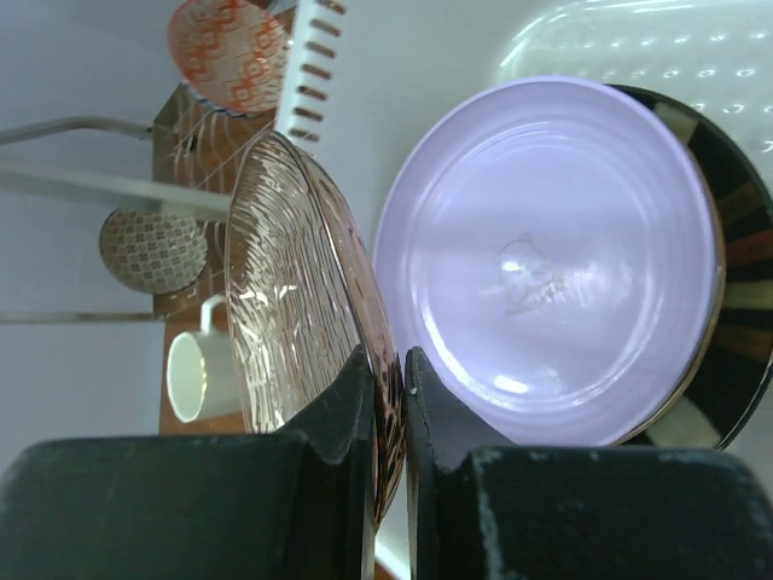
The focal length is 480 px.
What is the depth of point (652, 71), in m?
0.27
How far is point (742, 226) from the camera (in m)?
0.19
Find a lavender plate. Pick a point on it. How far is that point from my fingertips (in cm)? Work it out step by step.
Where the fingertips would meet: pixel (391, 354), depth: about 14.9 cm
Lavender plate: pixel (548, 259), depth: about 25.3 cm
Ahead = object depth - fingertip depth = 25.3 - 14.9 = 10.4 cm
Right of the fingertips: about 8.3 cm
Down from the fingertips: about -3.8 cm
Total distance = sqrt(ahead^2 + right^2 + down^2) = sqrt(10.4^2 + 8.3^2 + (-3.8)^2) = 13.8 cm
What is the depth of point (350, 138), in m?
0.29
